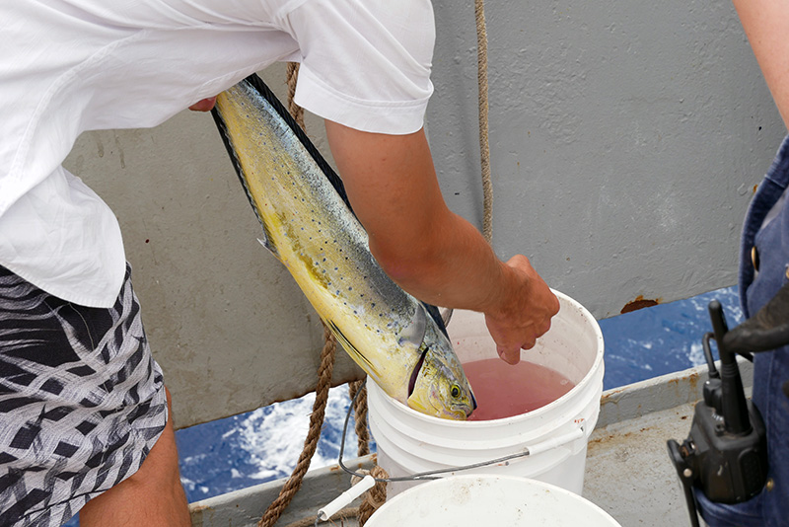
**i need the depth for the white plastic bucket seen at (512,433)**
The camera is 131.2 cm from the white plastic bucket seen at (512,433).

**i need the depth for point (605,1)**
The camera is 174.9 cm from point (605,1).

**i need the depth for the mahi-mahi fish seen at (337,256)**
The camera is 141.9 cm from the mahi-mahi fish seen at (337,256).

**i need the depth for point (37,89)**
The camera is 108.6 cm from point (37,89).

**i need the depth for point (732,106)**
The camera is 192.5 cm from point (732,106).

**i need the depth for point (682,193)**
The camera is 198.1 cm from point (682,193).

